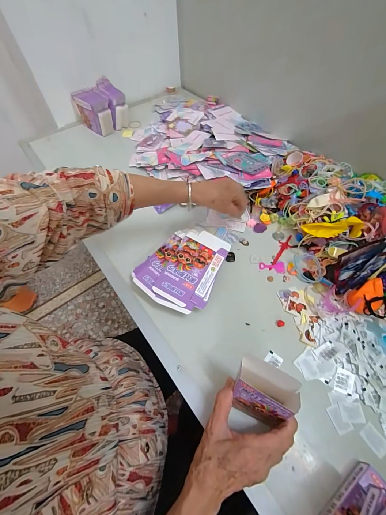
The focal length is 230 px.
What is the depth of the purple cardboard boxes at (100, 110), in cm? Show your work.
Edges: (101, 76), (125, 128)
Physical span ≈ 18.1 cm
Apparent span = √((125 − 101)² + (128 − 76)²) = 57 px
Distance = focal length × physical span / apparent span = 230 × 18.1 / 57 = 73.0 cm
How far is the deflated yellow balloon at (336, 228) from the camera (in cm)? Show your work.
Edges: (300, 227), (364, 226)
Physical span ≈ 11.8 cm
Apparent span = √((364 − 300)² + (227 − 226)²) = 64 px
Distance = focal length × physical span / apparent span = 230 × 11.8 / 64 = 42.4 cm
